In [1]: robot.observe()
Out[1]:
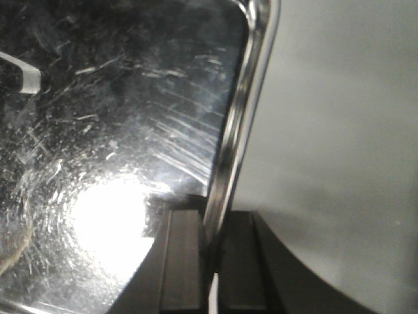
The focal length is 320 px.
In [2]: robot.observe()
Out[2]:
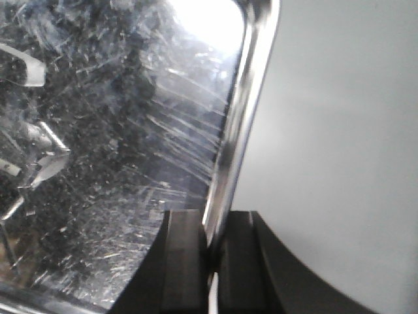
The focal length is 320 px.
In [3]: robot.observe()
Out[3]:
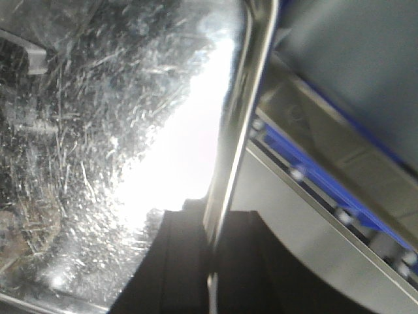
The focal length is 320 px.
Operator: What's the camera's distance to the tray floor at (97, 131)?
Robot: Maybe 0.156 metres.
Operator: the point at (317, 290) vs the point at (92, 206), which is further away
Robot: The point at (92, 206), by depth.
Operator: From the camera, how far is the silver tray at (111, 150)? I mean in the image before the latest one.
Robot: It's 0.157 metres away.
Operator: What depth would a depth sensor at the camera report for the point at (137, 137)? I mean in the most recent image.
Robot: The camera is 0.152 metres from the point at (137, 137).
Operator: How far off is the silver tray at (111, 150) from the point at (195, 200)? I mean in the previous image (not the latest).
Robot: Estimated: 0.047 metres.
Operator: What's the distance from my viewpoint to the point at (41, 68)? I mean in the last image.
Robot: It's 0.161 metres away.
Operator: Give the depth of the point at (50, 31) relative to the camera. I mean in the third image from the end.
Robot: The depth is 0.135 metres.
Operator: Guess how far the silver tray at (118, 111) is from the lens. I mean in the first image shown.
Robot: Around 0.134 metres.
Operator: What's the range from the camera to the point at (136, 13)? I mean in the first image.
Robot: 0.132 metres or so.
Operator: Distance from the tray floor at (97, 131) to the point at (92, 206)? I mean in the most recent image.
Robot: The distance is about 0.036 metres.
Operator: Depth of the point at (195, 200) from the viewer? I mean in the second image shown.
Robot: 0.158 metres, roughly.
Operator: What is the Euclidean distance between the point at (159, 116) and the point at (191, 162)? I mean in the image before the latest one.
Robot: Estimated: 0.027 metres.
